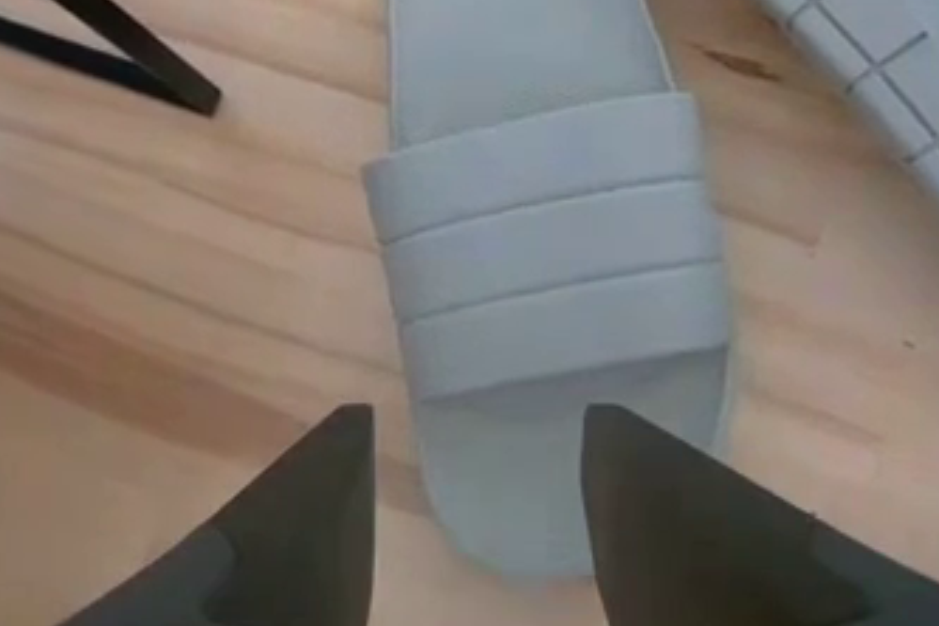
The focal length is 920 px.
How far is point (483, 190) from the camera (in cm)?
25.4
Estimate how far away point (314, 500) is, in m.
0.077
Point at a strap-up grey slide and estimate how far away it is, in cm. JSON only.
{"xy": [545, 229], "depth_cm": 25.1}
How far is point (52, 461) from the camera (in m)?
0.336
